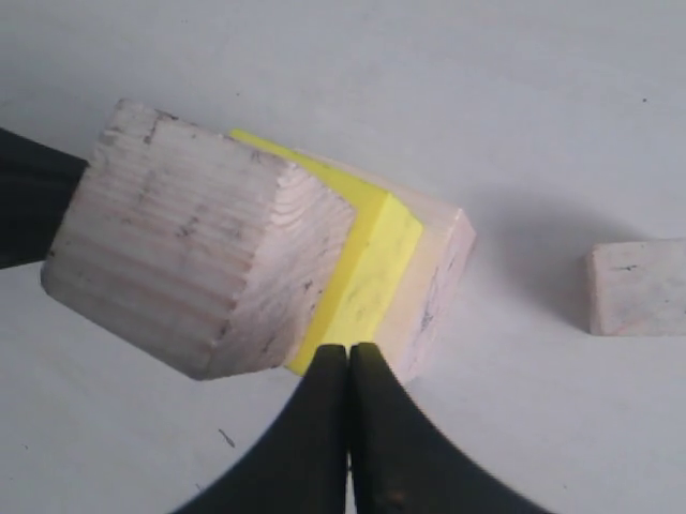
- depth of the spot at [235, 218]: 10.7 centimetres
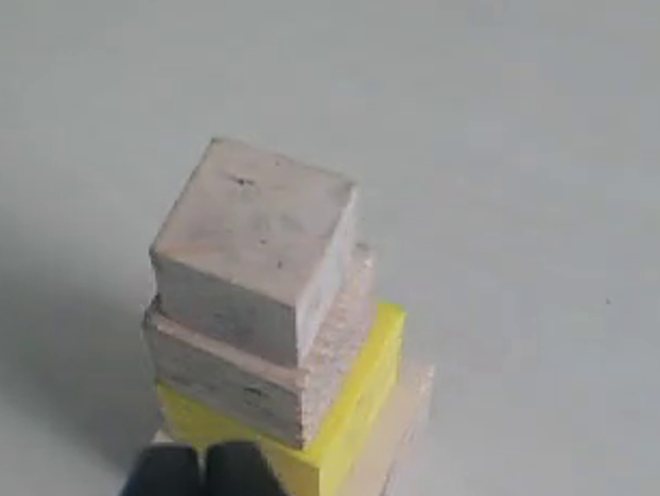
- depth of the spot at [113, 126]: 56.1 centimetres
